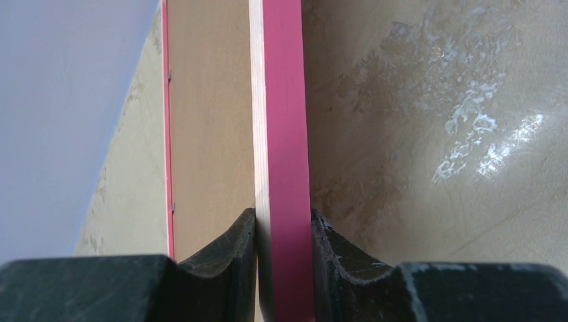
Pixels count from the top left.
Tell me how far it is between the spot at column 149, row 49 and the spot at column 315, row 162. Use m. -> Approximately 0.374 meters.
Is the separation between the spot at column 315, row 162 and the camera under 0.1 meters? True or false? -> False.
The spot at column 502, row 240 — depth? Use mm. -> Approximately 180 millimeters.
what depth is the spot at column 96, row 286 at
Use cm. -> Approximately 3.2 centimeters.
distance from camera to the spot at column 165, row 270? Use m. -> Approximately 0.037 meters.
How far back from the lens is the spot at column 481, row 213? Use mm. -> Approximately 187 millimeters.
